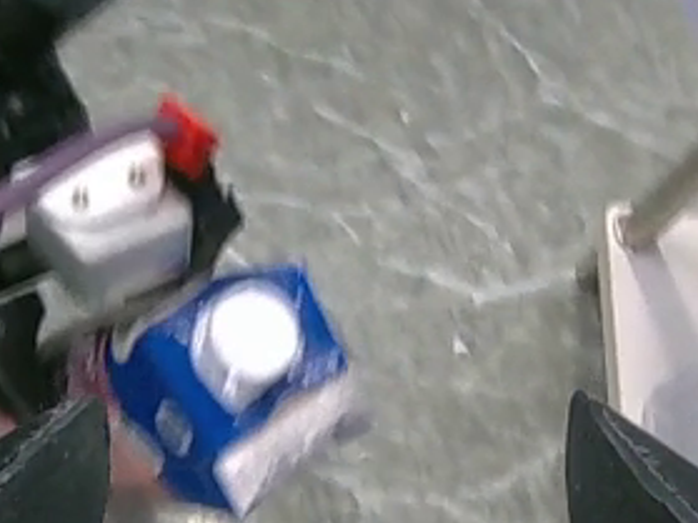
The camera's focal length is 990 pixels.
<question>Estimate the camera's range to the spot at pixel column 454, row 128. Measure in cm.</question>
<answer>The depth is 71.9 centimetres.</answer>
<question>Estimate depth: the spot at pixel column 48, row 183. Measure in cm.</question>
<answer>31.1 centimetres or so.</answer>
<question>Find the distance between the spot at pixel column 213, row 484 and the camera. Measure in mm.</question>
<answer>Around 310 millimetres.</answer>
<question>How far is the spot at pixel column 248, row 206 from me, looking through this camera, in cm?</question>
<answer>Roughly 65.4 centimetres from the viewpoint.</answer>
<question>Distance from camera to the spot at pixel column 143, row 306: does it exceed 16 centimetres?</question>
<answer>yes</answer>
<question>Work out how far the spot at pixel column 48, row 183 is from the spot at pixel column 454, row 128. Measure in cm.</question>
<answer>It comes to 44.8 centimetres.</answer>
